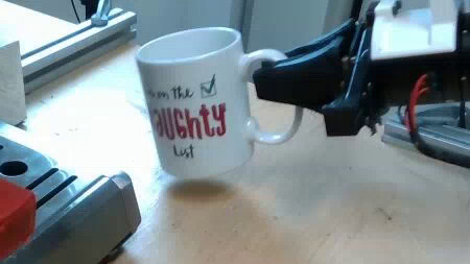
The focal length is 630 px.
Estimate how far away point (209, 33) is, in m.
0.501
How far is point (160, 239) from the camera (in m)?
0.475
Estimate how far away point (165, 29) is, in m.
1.496
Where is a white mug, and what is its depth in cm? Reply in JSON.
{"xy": [195, 71], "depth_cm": 44.6}
